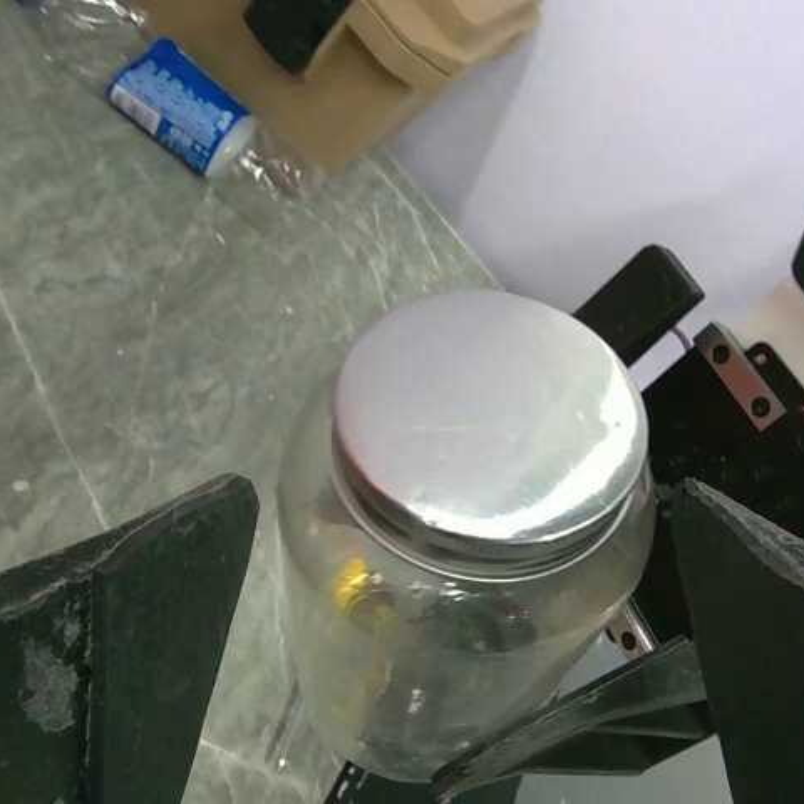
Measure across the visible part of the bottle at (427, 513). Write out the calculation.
Actual size ≈ 6.6 cm
Opposite edges: (301, 414), (590, 641)
Apparent size = √((590 - 301)² + (641 - 414)²) = 367 px
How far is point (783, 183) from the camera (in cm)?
66.5
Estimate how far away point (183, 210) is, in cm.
49.2
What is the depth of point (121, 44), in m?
0.510
